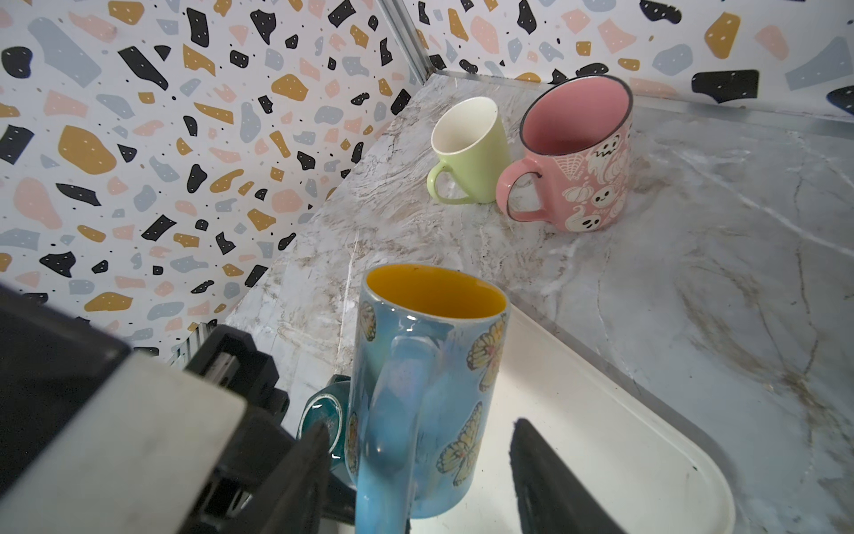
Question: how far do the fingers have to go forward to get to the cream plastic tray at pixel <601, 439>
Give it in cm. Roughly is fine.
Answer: Around 9 centimeters forward.

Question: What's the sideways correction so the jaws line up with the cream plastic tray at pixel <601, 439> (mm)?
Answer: For the cream plastic tray at pixel <601, 439>: 148 millimeters to the right.

